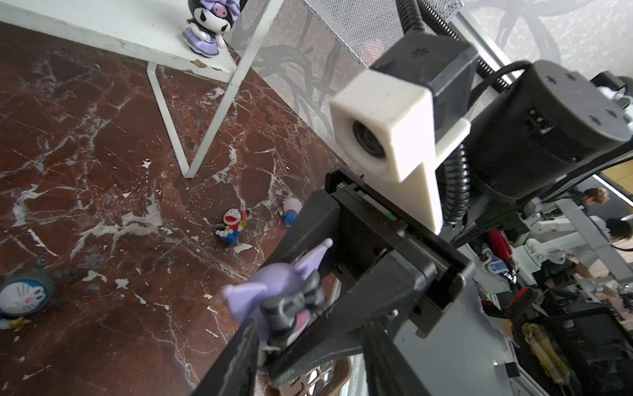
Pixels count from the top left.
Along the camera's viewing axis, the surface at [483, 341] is 24.1 in out.
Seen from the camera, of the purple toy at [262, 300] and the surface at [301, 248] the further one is the surface at [301, 248].
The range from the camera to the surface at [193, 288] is 10.5 in.
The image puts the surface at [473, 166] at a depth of 6.3 in.
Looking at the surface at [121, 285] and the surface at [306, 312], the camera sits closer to the surface at [306, 312].
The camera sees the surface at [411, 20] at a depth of 4.1 in.
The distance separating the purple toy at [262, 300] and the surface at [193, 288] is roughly 8.4 in.
